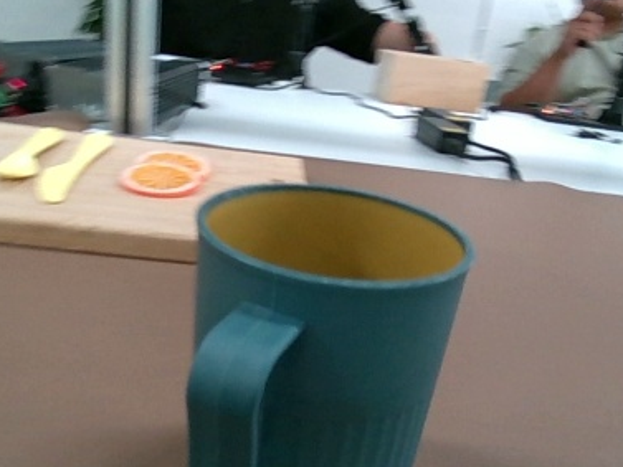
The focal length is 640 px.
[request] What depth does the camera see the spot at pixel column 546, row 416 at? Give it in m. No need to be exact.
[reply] 0.28 m
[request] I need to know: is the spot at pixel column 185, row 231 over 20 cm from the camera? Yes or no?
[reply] Yes
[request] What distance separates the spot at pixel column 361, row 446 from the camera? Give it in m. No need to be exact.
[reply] 0.17 m
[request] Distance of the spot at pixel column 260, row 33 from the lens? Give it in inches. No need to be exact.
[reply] 62 in
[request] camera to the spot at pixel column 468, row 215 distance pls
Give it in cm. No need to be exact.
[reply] 57 cm
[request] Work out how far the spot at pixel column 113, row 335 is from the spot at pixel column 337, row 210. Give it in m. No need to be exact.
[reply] 0.14 m
